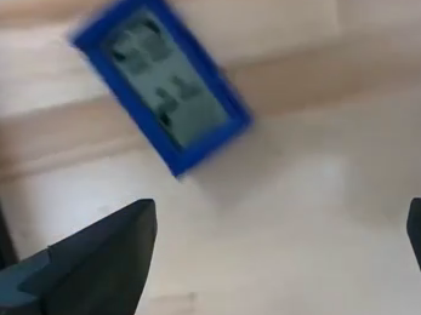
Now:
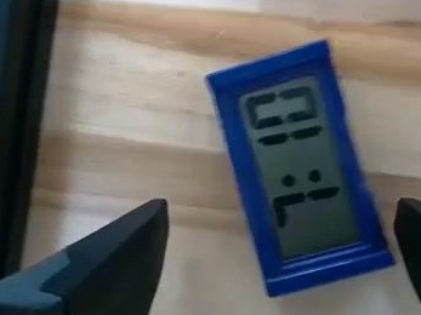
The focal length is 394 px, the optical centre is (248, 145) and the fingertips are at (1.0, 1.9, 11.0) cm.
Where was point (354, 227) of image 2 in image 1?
[221, 110]
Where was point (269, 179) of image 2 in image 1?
[148, 98]
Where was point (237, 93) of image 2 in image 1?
[98, 43]
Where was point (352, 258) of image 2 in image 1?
[225, 132]
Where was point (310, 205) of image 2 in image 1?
[184, 106]
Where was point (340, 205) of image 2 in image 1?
[205, 98]
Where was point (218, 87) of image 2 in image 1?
[83, 43]
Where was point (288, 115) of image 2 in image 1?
[141, 45]
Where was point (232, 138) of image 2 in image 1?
[110, 78]
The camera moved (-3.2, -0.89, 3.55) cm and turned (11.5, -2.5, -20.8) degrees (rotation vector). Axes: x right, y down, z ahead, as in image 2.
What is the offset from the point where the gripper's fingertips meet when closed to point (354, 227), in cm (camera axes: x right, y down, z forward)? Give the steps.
In image 1: (221, 110)
Lens distortion: small
Corrected for the turn = (221, 110) rotated by (-11.5, 2.5, 20.8) degrees = (238, 183)
Parallax in x = 238 - 354 = -116 px
Pixels from centre = 238 - 248 = -10 px
Depth = (focal length * move right - pixels from centre * move ahead) / parallax = (394 * (-3.2) - (-10) * 3.55) / (-116) = (-1260.8 - (-35.5)) / (-116) = -1225.3 / (-116) = 10.6 cm
Right of the camera = (x - centre x) * depth / focal length = (354 - 248) * 10.6 / 394 = 2.9 cm
Down from the camera = (y - centre y) * depth / focal length = (227 - 145) * 10.6 / 394 = 2.2 cm
From the fingertips = (right, down, depth) - fingertips = (2.9, 2.2, 10.6) - (1.0, 1.9, 11.0) = (1.9, 0.3, -0.4) cm
Would closing now pinch that exact spot? yes
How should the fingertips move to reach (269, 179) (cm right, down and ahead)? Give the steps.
In image 1: (148, 98)
Lens distortion: small
Corrected for the turn = (148, 98) rotated by (-11.5, 2.5, 20.8) degrees = (175, 147)
Parallax in x = 175 - 269 = -94 px
Pixels from centre = 175 - 248 = -73 px
Depth = (focal length * move right - pixels from centre * move ahead) / parallax = (394 * (-3.2) - (-73) * 3.55) / (-94) = (-1260.8 - (-259.15)) / (-94) = -1001.65 / (-94) = 10.7 cm
Right of the camera = (x - centre x) * depth / focal length = (269 - 248) * 10.7 / 394 = 0.6 cm
Down from the camera = (y - centre y) * depth / focal length = (179 - 145) * 10.7 / 394 = 0.9 cm
From the fingertips = (right, down, depth) - fingertips = (0.6, 0.9, 10.7) - (1.0, 1.9, 11.0) = (-0.4, -1.0, -0.3) cm
Would closing now pinch that exact spot? maybe
